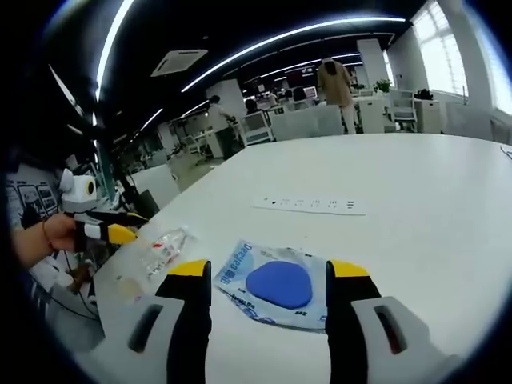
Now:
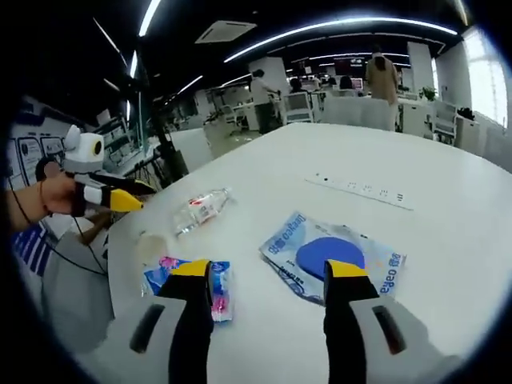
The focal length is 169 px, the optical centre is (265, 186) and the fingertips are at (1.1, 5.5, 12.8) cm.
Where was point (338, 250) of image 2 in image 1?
[284, 272]
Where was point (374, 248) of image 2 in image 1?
[318, 266]
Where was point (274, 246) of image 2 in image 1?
[226, 277]
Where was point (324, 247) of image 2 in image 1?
[271, 271]
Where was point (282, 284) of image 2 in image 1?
[236, 310]
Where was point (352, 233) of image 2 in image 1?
[296, 253]
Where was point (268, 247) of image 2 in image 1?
[220, 279]
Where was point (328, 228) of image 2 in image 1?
[273, 252]
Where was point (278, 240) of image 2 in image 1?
[227, 271]
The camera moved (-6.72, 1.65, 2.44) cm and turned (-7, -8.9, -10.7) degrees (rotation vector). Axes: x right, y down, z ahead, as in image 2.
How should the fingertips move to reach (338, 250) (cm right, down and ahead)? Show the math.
In image 1: (284, 272)
Lens distortion: too large to triangulate
Depth ≈ 22.4 cm
Right of the camera ≈ 11.0 cm
Down from the camera ≈ 9.7 cm
Offset = (right, down, depth) - fingertips = (11.0, 9.7, 22.4) - (1.1, 5.5, 12.8) = (9.9, 4.2, 9.6) cm
Between the fingers? no
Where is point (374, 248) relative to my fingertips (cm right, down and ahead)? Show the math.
In image 1: (318, 266)
Lens distortion: too large to triangulate
Depth ≈ 20.4 cm
Right of the camera ≈ 16.4 cm
Down from the camera ≈ 9.3 cm
Offset = (right, down, depth) - fingertips = (16.4, 9.3, 20.4) - (1.1, 5.5, 12.8) = (15.3, 3.8, 7.6) cm
Between the fingers? no
